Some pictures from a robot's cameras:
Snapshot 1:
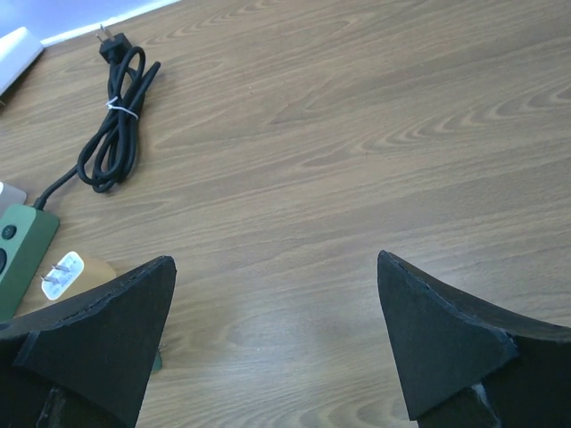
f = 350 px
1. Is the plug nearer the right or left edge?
Left.
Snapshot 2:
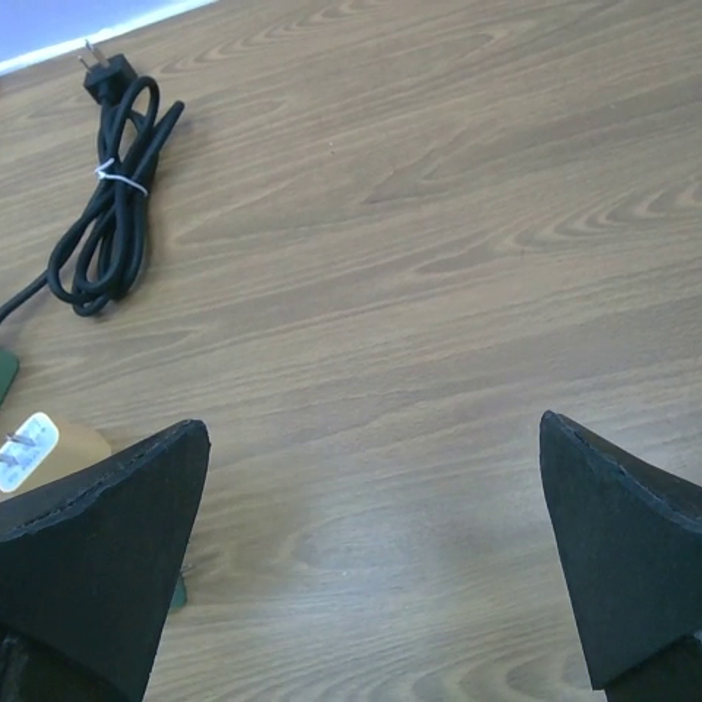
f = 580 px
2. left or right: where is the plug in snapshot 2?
Left.
